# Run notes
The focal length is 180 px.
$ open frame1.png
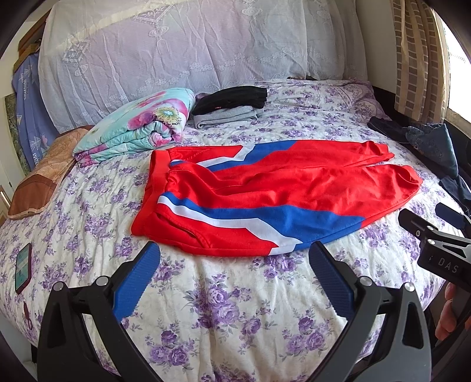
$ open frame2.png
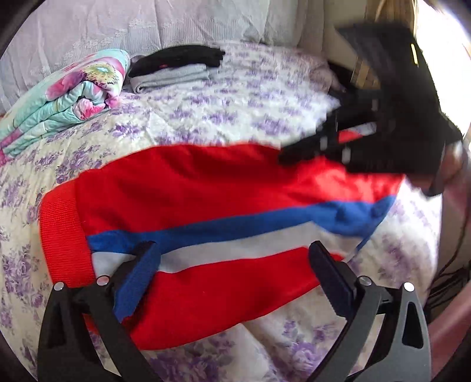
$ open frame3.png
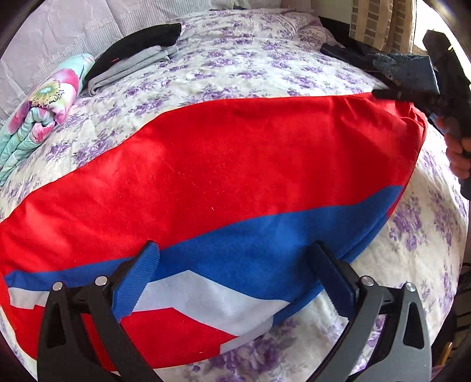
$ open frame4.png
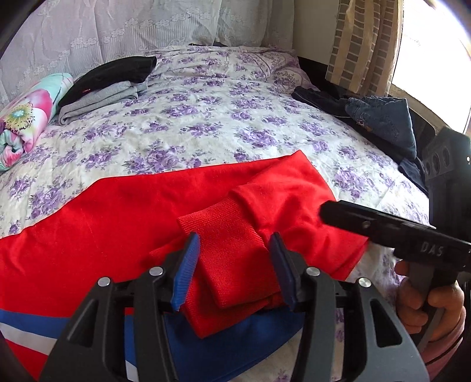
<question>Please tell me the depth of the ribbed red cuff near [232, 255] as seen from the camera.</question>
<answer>approximately 113 millimetres</answer>
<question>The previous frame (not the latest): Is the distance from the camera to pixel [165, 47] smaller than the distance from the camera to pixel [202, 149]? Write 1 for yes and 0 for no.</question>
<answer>0</answer>
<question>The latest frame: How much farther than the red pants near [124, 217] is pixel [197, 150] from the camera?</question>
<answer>approximately 92 millimetres</answer>
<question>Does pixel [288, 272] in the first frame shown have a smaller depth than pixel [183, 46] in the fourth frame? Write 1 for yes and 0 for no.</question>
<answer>1</answer>
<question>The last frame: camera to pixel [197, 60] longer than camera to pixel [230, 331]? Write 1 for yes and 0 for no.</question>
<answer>1</answer>
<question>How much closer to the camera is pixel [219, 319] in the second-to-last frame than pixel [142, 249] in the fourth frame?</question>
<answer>42 millimetres</answer>
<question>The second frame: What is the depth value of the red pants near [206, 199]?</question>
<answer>approximately 145 millimetres</answer>
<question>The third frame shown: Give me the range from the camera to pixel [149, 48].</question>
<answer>approximately 311 millimetres</answer>
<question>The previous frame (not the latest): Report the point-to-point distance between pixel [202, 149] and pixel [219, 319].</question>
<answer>approximately 120 millimetres</answer>
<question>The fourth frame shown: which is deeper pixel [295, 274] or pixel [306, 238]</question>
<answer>pixel [306, 238]</answer>
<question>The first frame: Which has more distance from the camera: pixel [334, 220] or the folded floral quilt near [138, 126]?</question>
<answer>the folded floral quilt near [138, 126]</answer>
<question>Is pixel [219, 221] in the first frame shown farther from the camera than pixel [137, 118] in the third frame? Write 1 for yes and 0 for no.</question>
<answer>1</answer>
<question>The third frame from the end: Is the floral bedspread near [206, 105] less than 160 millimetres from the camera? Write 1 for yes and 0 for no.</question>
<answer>0</answer>
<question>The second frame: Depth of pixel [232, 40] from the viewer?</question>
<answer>approximately 559 millimetres</answer>
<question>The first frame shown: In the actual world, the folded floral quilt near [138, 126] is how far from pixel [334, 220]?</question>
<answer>approximately 552 millimetres</answer>
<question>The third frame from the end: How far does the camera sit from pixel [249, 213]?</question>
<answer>approximately 149 millimetres</answer>
